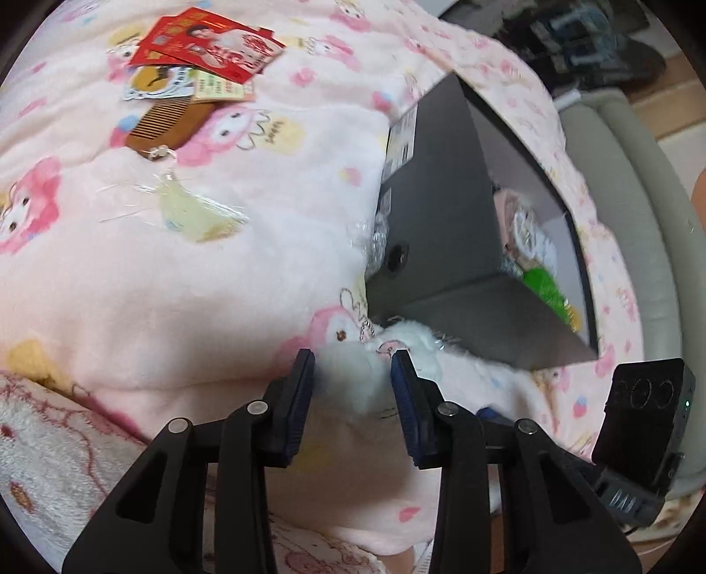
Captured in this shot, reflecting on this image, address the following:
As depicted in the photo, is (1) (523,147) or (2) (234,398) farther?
(1) (523,147)

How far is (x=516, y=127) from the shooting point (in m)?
0.44

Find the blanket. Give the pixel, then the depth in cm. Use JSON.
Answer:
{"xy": [220, 287], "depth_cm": 10.8}

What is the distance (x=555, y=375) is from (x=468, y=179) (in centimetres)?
30.7

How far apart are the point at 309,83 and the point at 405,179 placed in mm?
149

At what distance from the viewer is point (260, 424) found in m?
0.07

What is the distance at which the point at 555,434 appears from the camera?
23.6 centimetres

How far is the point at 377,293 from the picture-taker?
14.7 centimetres

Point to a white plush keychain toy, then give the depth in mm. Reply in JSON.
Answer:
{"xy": [359, 379], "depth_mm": 120}

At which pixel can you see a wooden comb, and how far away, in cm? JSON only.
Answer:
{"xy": [172, 126], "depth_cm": 13.0}

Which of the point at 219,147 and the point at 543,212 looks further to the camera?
the point at 543,212

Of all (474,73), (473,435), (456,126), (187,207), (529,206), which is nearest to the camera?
(473,435)

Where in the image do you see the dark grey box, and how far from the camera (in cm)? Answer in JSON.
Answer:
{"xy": [446, 230], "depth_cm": 11.8}

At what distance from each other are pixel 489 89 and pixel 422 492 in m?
0.77

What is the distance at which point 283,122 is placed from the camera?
0.18 meters

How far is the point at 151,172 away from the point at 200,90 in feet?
0.31

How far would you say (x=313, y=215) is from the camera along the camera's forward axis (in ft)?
0.51

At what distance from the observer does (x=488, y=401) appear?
8.13 inches

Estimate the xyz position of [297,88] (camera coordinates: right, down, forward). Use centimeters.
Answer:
(-4.8, -18.2, 19.3)

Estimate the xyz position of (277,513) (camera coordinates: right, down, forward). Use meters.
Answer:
(-0.037, 0.112, 0.097)

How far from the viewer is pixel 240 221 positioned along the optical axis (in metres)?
0.13
